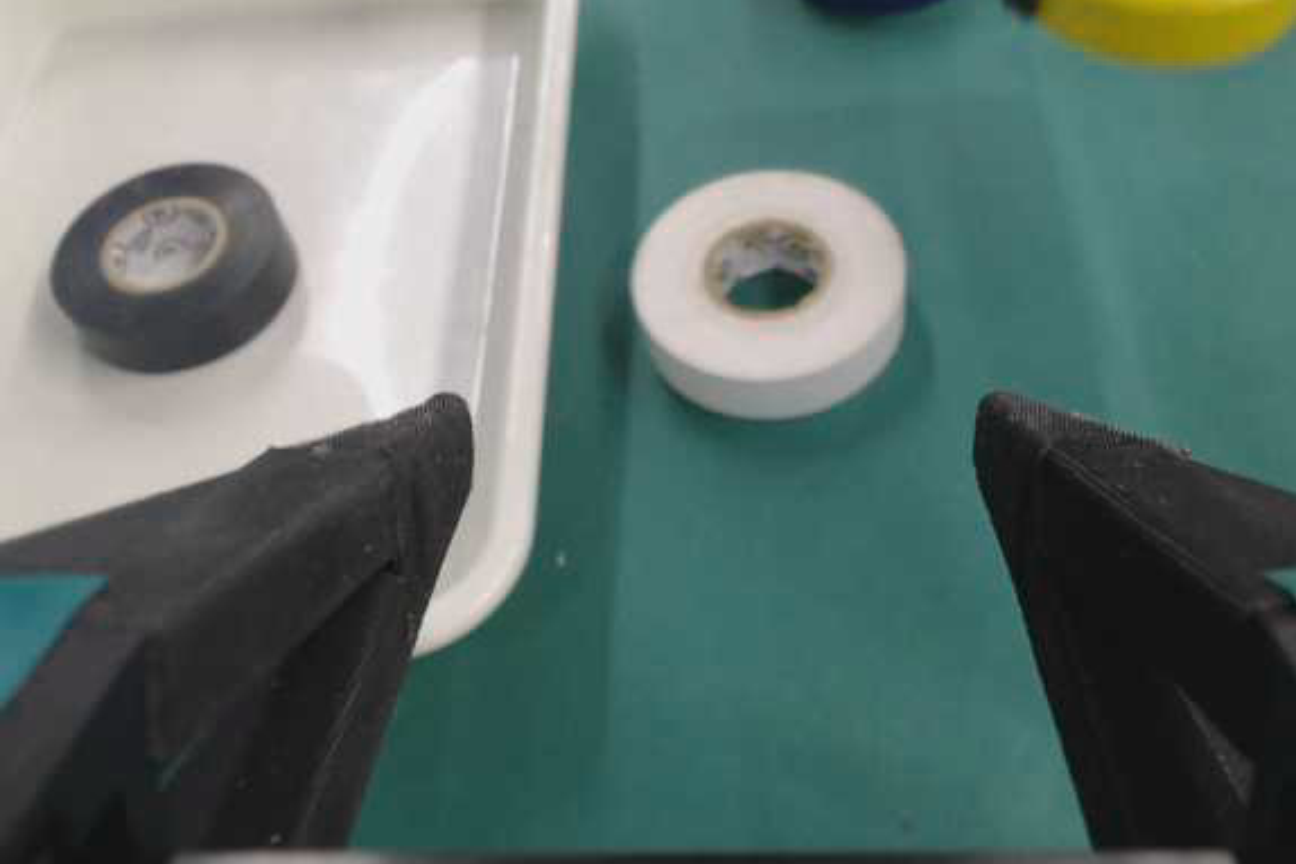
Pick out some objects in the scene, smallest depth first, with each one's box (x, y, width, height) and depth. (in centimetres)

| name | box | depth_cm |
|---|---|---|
| white tape roll | [632, 171, 276, 249] | 38.1 |
| black tape roll | [52, 165, 244, 207] | 42.0 |

